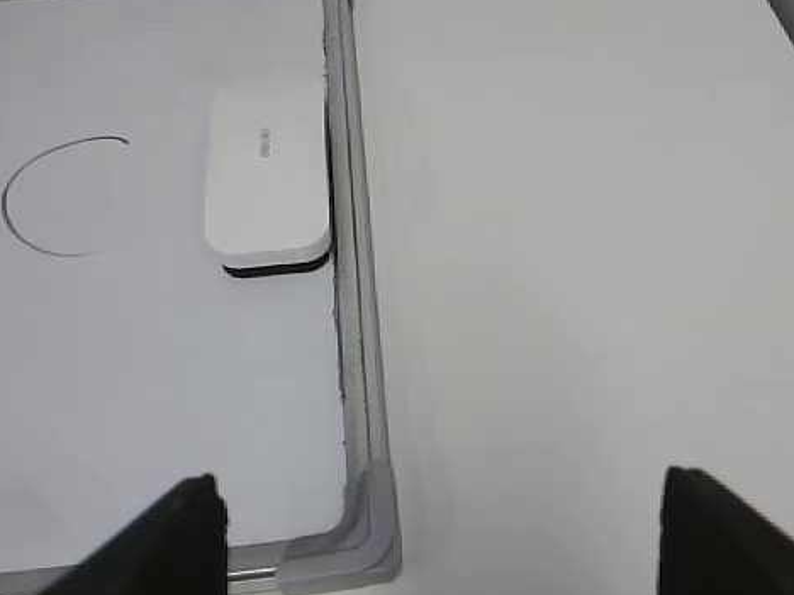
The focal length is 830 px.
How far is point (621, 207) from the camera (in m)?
0.44
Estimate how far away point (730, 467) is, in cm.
35.3
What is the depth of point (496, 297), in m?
0.41
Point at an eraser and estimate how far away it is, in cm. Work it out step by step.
Location: (267, 170)
Edges: (206, 176), (328, 173)
Size in the image = √((328 − 206)² + (176 − 173)²) = 122 px
Actual size ≈ 6.3 cm
Distance = focal length × actual size ÷ size in the image = 830 × 6.3 ÷ 122 = 42.9 cm
